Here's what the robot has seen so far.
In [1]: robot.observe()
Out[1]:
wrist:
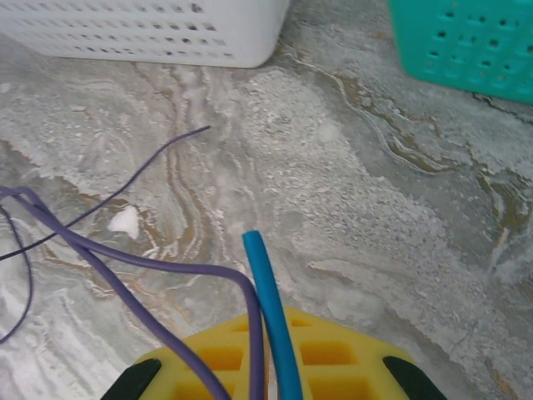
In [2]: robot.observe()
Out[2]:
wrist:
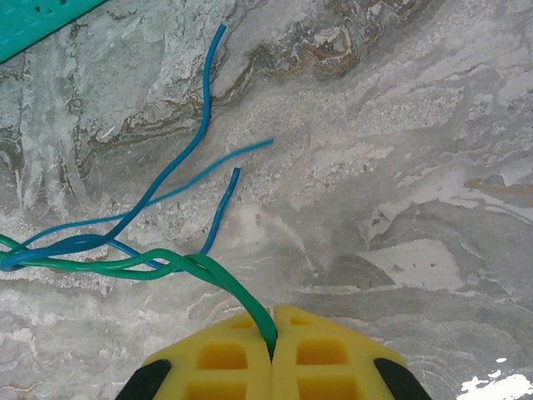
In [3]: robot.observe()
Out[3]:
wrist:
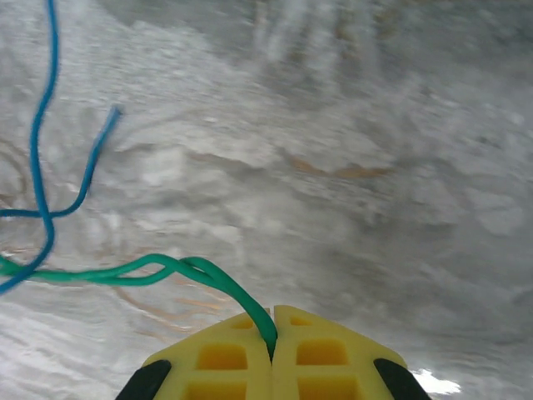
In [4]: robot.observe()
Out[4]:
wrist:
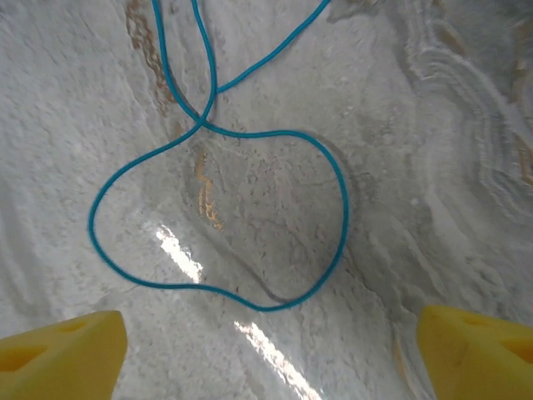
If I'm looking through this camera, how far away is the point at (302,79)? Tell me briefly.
0.121 metres.
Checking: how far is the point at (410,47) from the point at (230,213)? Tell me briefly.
Estimated: 0.089 metres.
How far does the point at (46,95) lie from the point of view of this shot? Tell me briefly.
0.143 metres, roughly.
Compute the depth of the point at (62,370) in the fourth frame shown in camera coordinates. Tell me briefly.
0.068 metres from the camera.
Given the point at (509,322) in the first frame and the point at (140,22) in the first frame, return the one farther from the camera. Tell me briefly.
The point at (140,22) in the first frame.
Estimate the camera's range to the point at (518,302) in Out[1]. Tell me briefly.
That's 0.134 metres.
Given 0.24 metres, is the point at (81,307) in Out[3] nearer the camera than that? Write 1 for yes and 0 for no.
1
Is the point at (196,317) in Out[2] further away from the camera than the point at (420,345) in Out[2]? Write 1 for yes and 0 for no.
1
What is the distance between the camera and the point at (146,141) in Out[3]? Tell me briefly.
Depth: 0.144 metres.
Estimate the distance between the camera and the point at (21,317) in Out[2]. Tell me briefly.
Looks like 0.171 metres.
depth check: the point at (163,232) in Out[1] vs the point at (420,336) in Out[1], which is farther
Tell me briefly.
The more distant is the point at (163,232) in Out[1].
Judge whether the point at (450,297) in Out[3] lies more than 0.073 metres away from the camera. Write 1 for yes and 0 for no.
1
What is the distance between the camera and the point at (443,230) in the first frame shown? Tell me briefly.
Roughly 0.150 metres from the viewpoint.
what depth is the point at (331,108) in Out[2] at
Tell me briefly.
The point at (331,108) in Out[2] sits about 0.141 metres away.
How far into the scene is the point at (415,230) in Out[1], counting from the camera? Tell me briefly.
Roughly 0.153 metres.
